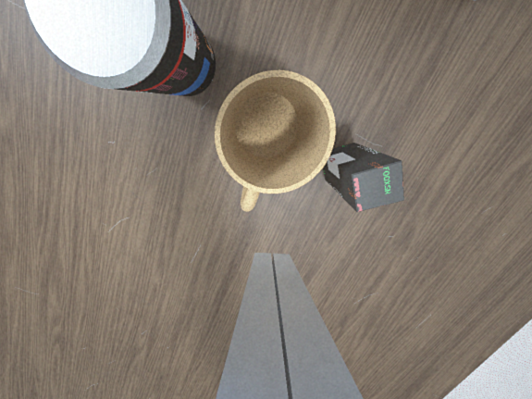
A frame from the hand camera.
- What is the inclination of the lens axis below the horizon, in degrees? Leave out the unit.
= 67
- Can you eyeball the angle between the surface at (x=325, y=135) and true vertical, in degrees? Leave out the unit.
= 1
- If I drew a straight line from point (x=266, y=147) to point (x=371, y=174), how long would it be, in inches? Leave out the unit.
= 4
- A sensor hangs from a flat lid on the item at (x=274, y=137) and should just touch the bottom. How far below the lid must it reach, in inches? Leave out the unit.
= 3
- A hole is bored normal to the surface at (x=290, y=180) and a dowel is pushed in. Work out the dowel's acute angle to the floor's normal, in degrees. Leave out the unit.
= 89
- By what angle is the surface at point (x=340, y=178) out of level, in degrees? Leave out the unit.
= 90
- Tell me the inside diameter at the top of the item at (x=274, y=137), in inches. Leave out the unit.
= 3
